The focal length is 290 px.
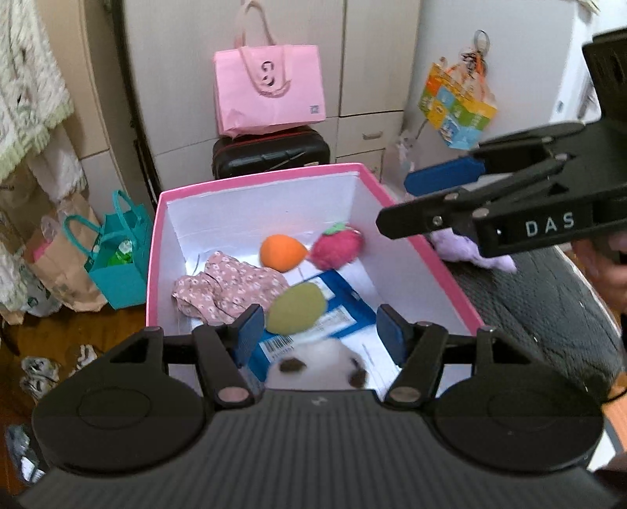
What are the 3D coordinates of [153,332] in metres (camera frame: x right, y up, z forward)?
(-0.058, -0.032, 0.088)

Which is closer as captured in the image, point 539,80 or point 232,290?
point 232,290

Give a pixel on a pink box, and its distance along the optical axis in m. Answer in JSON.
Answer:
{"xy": [258, 181], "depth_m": 0.272}

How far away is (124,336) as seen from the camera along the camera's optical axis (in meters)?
0.88

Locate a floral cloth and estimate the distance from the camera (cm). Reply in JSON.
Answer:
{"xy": [226, 288], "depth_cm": 24.8}

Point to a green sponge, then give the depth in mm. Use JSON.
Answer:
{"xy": [296, 309], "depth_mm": 241}

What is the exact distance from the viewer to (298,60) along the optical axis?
29.55 inches

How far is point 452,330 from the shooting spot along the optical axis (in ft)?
0.63

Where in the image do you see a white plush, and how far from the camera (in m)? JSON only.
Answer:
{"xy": [317, 366], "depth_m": 0.178}

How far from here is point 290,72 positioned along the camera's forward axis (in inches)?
29.81

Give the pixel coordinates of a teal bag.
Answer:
(118, 262)

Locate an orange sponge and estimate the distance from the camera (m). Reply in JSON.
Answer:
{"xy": [282, 252], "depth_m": 0.305}

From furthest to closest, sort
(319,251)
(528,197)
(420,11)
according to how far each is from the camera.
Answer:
(420,11), (319,251), (528,197)

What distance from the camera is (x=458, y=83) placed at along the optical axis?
751mm

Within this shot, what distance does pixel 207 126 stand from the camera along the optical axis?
856 millimetres

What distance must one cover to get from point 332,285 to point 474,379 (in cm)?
24.1

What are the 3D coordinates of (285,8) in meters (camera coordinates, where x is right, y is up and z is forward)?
(-0.095, 0.718, 0.687)

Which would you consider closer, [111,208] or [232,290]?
[232,290]

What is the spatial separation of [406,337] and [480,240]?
47mm

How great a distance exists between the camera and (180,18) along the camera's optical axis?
582mm

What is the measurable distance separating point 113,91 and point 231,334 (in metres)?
1.14

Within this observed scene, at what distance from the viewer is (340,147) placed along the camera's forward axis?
3.836 ft

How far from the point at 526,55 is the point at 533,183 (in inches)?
33.89
